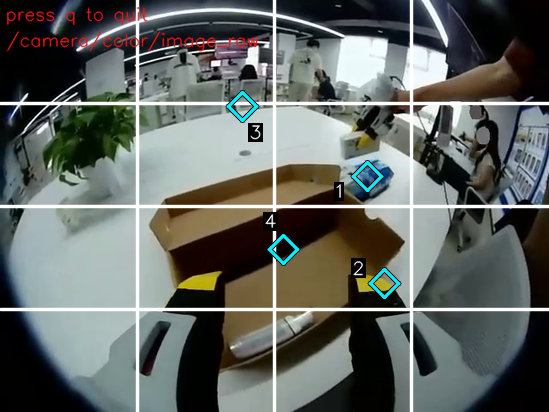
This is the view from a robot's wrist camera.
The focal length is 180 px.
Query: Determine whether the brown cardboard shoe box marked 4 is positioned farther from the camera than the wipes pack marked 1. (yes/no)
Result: No.
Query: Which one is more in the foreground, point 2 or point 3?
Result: Point 2.
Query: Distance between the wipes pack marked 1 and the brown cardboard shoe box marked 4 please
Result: 27.4 cm.
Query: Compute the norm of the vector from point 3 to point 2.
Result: 284.1 cm.
